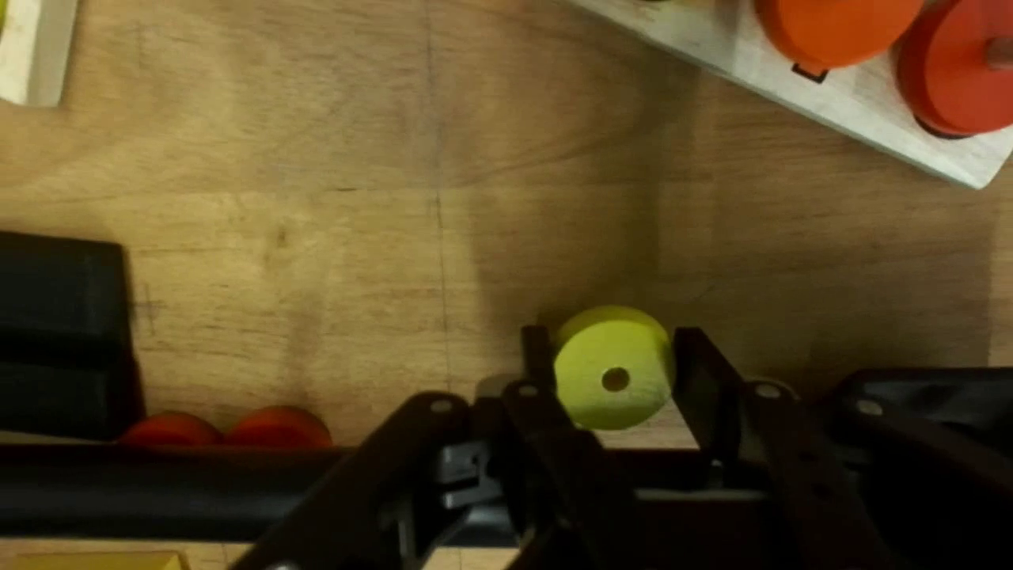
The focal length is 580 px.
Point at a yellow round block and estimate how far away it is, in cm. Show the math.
Position in the image: (641, 365)
Opposite edges: (608, 306), (619, 429)
Span in pixels = √((619 - 608)² + (429 - 306)²) = 123 px
Physical span ≈ 3.6 cm
Depth = focal length × physical span / span in pixels = 580 × 3.6 / 123 = 17.0 cm
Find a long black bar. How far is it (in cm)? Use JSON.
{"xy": [199, 492], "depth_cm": 17.5}
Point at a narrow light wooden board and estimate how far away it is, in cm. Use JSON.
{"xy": [870, 107], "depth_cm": 15.3}
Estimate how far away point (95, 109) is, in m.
0.170
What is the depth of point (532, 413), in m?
0.117
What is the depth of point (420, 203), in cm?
17.7
